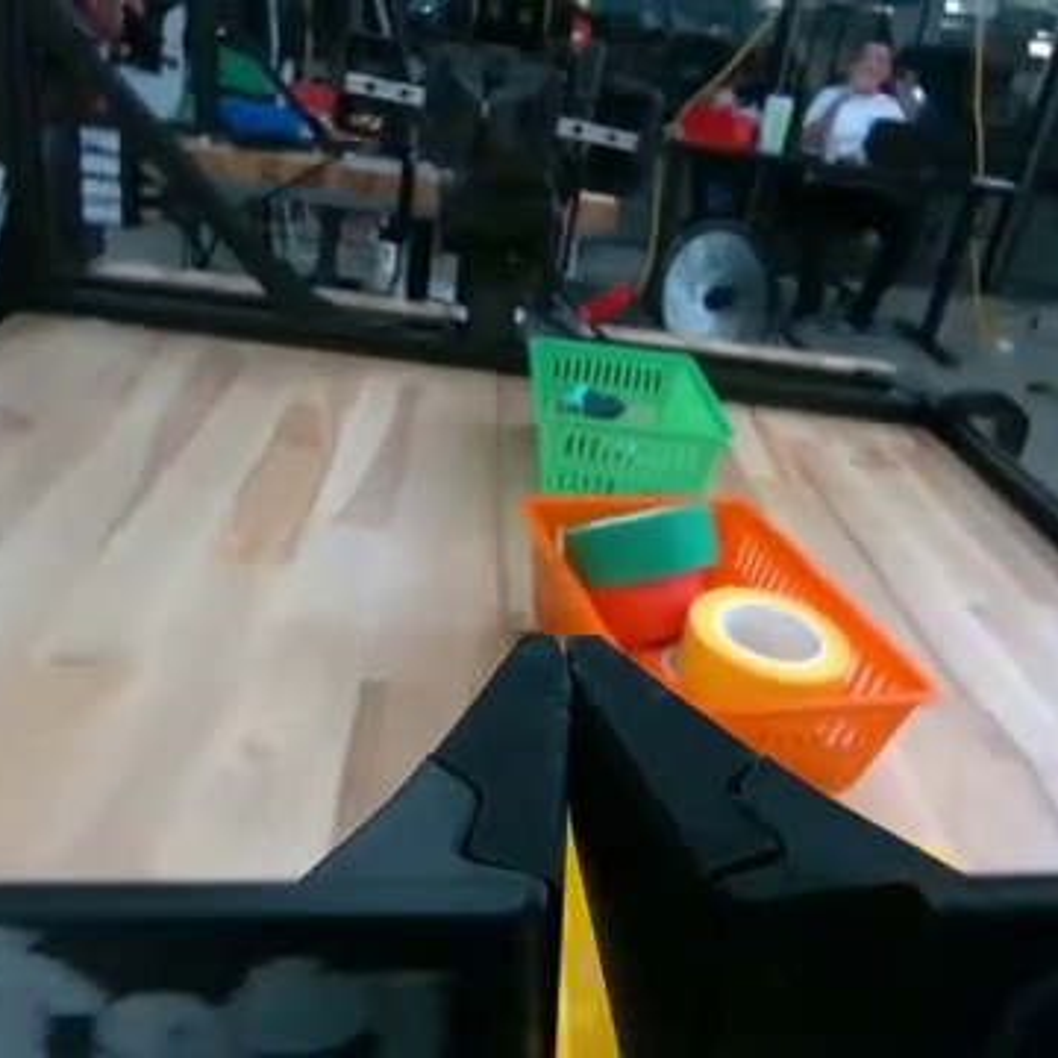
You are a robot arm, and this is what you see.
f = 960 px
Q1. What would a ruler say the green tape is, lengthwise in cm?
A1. 6.0 centimeters

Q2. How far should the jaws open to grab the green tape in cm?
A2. 2.8 centimeters

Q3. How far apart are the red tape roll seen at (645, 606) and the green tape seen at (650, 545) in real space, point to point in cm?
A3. 2.5 centimeters

